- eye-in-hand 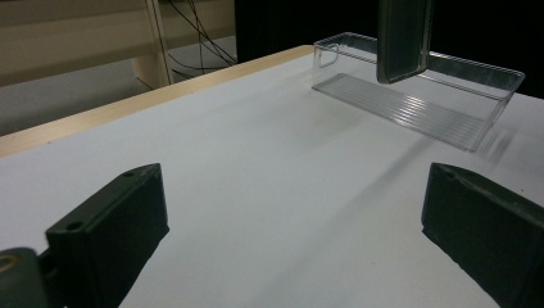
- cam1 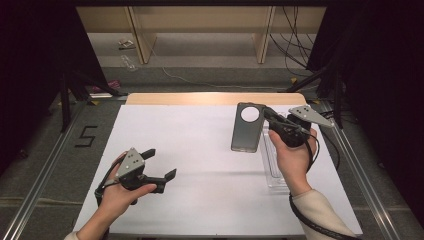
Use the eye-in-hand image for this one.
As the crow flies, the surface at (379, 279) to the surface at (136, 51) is 1.72 metres.
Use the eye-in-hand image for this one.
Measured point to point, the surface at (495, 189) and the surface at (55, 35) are 1.69 metres apart.
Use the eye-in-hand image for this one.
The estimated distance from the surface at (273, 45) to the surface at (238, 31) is 0.23 metres.
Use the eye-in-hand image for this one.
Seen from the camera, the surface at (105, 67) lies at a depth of 2.23 metres.
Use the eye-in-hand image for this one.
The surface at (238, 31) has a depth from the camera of 1.56 metres.
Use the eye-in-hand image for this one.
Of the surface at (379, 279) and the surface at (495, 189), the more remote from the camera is the surface at (379, 279).
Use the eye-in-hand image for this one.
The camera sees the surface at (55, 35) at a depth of 1.27 metres.
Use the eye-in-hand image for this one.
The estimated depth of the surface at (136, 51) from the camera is 1.55 metres.
